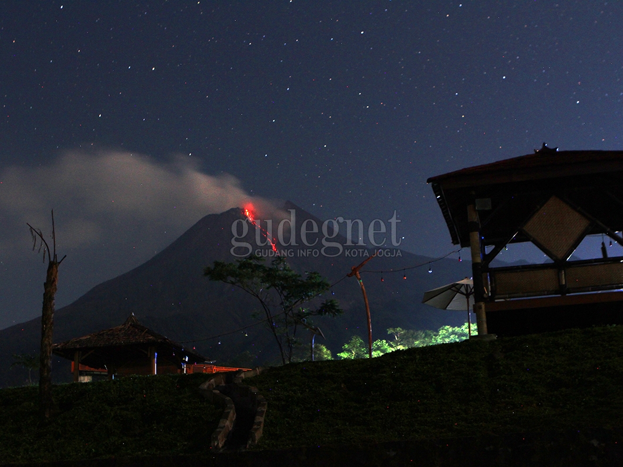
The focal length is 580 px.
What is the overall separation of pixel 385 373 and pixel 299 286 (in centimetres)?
3177

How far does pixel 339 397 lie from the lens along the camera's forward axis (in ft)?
36.4

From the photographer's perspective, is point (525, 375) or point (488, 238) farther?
point (488, 238)

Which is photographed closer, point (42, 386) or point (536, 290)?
point (42, 386)

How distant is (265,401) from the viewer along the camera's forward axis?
35.5 feet

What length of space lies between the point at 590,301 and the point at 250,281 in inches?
1248

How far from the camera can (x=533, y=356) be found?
38.2ft

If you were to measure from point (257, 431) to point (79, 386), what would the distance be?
292 inches

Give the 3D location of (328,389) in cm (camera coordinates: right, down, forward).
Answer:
(34, 311, 1169)

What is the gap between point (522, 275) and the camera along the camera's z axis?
14.9 metres

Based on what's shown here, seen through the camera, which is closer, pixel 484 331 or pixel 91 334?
pixel 484 331

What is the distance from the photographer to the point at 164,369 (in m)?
35.1

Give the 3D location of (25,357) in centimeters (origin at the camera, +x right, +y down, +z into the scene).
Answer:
(-2727, 1185, 5605)

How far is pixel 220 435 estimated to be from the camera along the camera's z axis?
9.39 metres

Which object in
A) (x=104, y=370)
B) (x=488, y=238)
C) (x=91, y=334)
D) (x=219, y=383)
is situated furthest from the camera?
(x=104, y=370)

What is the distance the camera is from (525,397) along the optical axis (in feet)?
31.6

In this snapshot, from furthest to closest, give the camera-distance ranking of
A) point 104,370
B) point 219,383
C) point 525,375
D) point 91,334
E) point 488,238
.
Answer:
point 104,370 → point 91,334 → point 488,238 → point 219,383 → point 525,375

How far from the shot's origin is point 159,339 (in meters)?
28.3

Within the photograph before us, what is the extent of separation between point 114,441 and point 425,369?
605 centimetres

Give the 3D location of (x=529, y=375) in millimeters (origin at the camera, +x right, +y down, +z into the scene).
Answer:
(3983, 2583, 10634)

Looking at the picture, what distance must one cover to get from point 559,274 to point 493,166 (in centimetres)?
322

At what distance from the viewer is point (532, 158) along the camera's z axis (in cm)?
1581

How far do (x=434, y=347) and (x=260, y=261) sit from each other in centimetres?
3170
